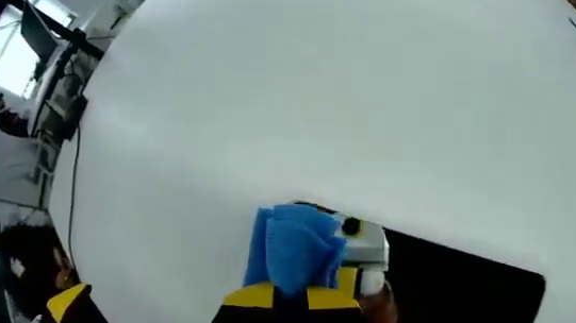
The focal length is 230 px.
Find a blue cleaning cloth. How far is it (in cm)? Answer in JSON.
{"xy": [295, 248], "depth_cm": 10.2}
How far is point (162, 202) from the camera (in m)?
0.181
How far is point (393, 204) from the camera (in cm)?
12.6
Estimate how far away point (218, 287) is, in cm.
15.0
